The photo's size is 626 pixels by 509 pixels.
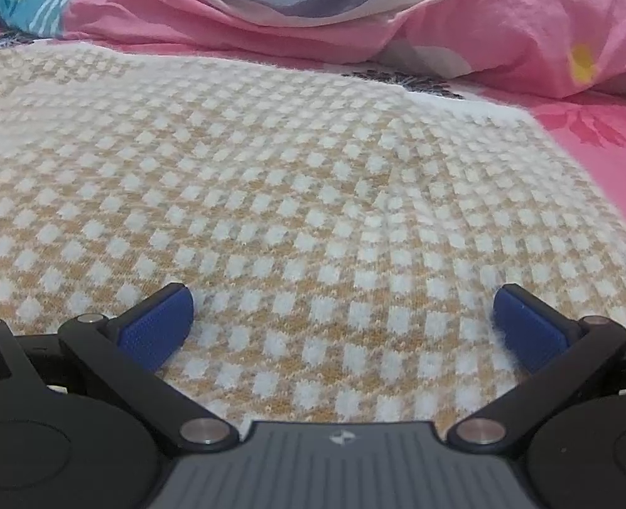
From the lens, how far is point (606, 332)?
8.0cm

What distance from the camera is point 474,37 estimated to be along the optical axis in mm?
438

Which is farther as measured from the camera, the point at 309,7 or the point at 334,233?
the point at 309,7

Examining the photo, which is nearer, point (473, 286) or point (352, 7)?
point (473, 286)

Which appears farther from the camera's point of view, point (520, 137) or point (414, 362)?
point (520, 137)

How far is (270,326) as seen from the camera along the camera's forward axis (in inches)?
5.34

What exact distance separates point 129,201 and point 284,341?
0.08 metres

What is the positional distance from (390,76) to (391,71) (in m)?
0.01

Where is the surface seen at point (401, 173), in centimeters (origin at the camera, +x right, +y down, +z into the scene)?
(3.7, -3.4, 19.3)

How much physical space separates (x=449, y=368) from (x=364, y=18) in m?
0.43

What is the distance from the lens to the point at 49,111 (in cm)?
21.3

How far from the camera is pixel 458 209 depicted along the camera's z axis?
6.96 inches

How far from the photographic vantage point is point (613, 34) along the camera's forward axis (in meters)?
0.47

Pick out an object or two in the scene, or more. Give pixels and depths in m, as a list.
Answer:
- tan-and-white checked knit garment [233,198]: 0.169 m

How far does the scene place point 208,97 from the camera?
22.3cm

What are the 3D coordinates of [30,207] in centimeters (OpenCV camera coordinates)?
(-10.2, -1.3, 14.7)

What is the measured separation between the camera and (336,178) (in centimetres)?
18.0

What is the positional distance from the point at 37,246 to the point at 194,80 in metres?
0.14
